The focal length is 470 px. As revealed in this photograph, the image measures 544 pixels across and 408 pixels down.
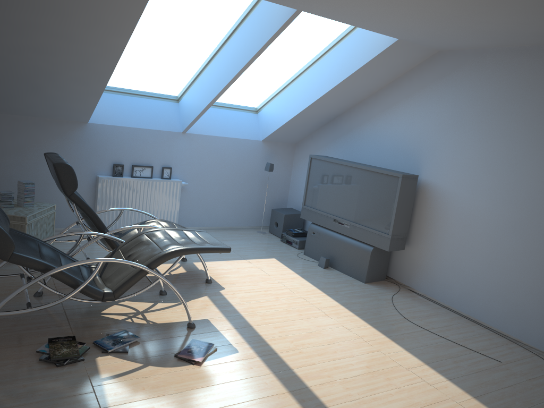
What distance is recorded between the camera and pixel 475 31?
442 cm

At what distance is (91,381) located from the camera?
3.17m

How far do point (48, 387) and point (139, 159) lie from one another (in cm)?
419

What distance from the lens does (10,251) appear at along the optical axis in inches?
129

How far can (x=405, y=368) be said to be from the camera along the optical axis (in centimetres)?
392

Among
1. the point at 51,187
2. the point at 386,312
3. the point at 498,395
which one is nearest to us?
the point at 498,395

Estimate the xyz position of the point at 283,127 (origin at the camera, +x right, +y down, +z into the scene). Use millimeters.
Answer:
(186, -1189, 7347)

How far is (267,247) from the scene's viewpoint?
7029 mm

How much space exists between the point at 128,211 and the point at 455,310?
4506mm

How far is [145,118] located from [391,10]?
3.95m

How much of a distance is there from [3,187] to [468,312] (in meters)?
5.81

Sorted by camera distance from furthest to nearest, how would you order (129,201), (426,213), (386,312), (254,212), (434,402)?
(254,212), (129,201), (426,213), (386,312), (434,402)

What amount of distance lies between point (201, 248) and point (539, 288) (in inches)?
129

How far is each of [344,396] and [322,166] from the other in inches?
149

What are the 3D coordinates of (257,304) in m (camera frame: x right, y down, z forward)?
(-0.15, 1.03, 4.84)

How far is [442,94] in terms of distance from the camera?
559cm

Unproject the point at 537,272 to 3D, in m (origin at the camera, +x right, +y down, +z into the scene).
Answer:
(2.59, 0.67, 4.61)

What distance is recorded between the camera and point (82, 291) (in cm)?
363

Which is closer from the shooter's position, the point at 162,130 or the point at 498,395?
the point at 498,395

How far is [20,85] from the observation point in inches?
206

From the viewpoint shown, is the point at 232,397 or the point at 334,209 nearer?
the point at 232,397

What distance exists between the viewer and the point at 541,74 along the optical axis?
4.61m

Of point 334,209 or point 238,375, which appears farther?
point 334,209
